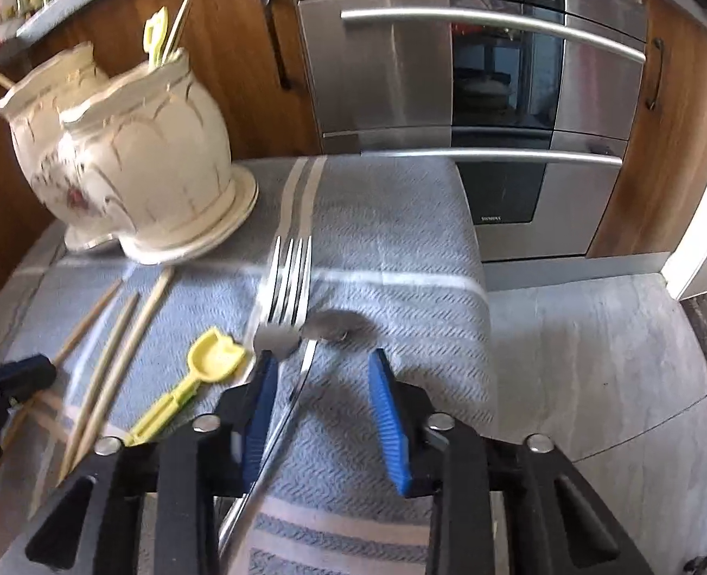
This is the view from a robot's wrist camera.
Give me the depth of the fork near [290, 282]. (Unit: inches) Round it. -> 7 inches.
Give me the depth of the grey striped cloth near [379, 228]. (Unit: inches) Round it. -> 8 inches.
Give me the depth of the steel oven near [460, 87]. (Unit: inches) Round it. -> 16 inches.
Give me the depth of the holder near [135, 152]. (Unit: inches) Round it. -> 5 inches.
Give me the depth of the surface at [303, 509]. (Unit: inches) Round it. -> 4 inches.
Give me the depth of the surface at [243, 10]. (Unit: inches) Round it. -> 12 inches.
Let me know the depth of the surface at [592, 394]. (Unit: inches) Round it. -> 23 inches.
